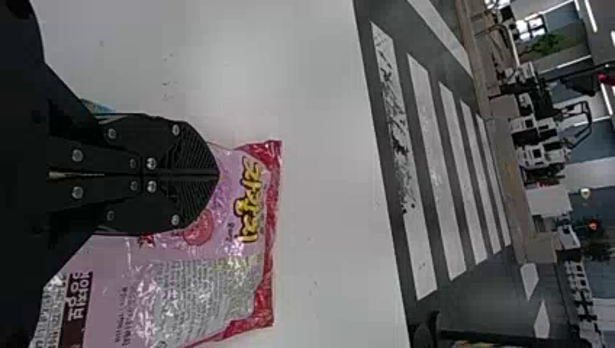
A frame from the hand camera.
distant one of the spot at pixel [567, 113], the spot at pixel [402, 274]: spot at pixel [567, 113]
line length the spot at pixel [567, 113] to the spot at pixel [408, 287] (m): 10.22
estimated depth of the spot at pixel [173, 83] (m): 0.29
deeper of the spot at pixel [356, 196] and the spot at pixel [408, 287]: spot at pixel [408, 287]
